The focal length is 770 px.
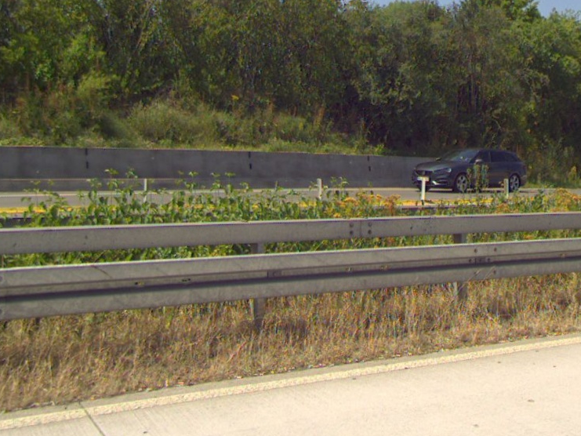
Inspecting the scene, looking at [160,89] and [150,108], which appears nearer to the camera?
[150,108]

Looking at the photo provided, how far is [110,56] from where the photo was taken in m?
23.6

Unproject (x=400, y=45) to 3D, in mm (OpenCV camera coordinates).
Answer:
(4991, -7529, 34237)

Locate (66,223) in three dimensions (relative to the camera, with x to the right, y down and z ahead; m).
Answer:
(-1.83, 0.04, 6.47)

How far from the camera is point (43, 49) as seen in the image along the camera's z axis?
22.5 meters

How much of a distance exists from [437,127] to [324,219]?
1109 inches

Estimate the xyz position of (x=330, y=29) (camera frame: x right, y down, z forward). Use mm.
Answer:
(1472, -6596, 27553)

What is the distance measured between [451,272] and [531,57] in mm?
33136

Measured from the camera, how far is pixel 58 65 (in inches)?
868

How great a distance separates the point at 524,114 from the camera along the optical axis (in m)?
43.1

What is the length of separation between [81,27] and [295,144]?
7.43m

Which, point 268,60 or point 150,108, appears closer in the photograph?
point 150,108

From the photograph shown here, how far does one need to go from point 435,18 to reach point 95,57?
1516 cm

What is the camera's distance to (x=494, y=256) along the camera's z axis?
6794 mm

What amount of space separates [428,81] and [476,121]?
3915mm

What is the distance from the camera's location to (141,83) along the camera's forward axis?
79.3 ft

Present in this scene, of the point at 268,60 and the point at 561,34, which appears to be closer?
the point at 268,60

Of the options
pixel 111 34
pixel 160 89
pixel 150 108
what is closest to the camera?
pixel 150 108

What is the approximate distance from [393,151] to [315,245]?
21371 mm

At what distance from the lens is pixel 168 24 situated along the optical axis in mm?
25227

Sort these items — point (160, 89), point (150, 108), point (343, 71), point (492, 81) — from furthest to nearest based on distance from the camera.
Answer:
point (492, 81) → point (343, 71) → point (160, 89) → point (150, 108)

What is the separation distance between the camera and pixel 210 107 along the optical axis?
2404 centimetres

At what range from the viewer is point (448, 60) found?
33.5 metres
